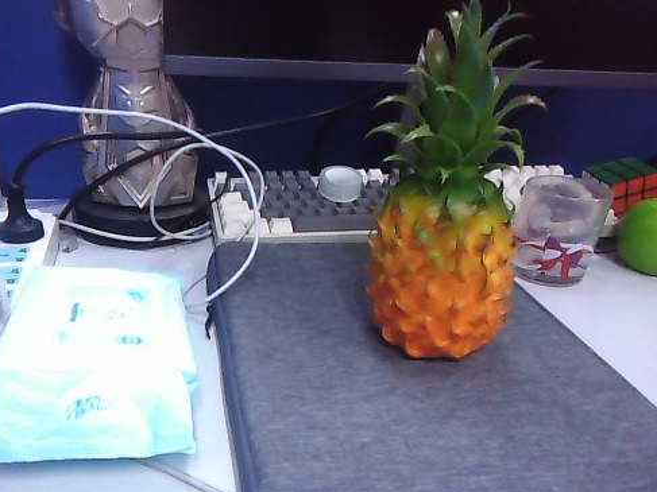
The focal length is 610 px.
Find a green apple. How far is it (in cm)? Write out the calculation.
Location: (648, 229)
Endpoints: (648, 198), (648, 272)
Size in the image = 272 − 198 = 74 px
True size ≈ 7.6 cm
Depth = focal length × true size / size in the image = 610 × 7.6 / 74 = 62.6 cm
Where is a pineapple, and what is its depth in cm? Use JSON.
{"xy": [441, 243], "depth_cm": 38.6}
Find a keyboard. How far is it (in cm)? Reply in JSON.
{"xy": [297, 214], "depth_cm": 63.7}
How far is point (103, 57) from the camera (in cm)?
58.0
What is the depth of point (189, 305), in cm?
52.4
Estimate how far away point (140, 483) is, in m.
0.347
